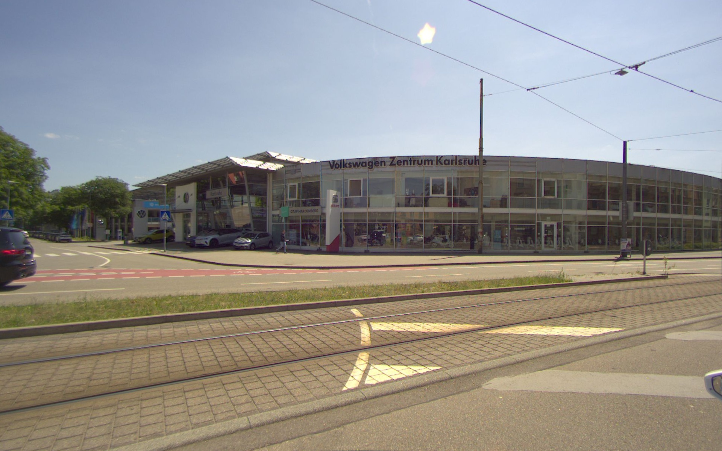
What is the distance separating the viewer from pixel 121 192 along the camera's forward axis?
65359mm

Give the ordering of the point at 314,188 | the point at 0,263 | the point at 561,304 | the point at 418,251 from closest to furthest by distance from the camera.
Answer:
the point at 561,304 → the point at 0,263 → the point at 418,251 → the point at 314,188

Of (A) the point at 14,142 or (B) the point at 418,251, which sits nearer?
(B) the point at 418,251

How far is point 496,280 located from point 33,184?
76.5 metres

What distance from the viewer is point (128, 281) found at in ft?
35.2

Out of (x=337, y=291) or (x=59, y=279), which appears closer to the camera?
(x=337, y=291)

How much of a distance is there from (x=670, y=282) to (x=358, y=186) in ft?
83.1

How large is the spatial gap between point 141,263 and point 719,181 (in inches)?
2096

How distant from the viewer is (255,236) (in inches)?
1250

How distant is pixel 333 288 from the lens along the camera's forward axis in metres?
8.71

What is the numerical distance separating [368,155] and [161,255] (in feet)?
53.3

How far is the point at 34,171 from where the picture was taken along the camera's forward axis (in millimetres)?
60660

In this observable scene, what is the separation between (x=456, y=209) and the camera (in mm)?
28998

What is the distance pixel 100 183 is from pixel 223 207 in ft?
117

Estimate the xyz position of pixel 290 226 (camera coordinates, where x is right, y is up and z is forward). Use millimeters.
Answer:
(-6752, 144, 33898)

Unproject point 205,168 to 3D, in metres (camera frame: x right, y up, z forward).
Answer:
(-15.27, 5.51, 35.73)

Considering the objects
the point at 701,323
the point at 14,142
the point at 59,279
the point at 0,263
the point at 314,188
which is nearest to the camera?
the point at 701,323

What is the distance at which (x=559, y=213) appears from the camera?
1144 inches

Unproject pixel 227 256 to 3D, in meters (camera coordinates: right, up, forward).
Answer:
(-8.24, -1.62, 22.39)

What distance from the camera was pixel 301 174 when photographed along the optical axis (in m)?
33.2

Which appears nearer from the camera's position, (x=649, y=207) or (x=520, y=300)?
(x=520, y=300)

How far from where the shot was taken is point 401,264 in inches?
744

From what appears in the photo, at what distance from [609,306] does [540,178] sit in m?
23.9
